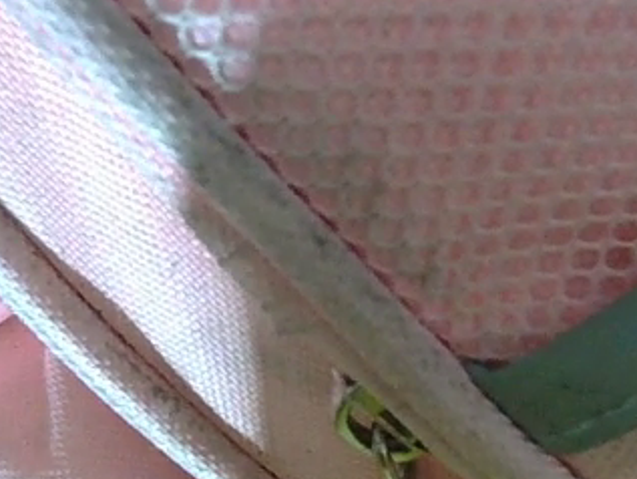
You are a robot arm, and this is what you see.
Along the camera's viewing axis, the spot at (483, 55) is 6.2cm out.
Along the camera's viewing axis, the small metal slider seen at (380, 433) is 7.4cm out.
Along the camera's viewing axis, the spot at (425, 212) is 6.4cm out.
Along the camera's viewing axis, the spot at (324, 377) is 7.5cm out.
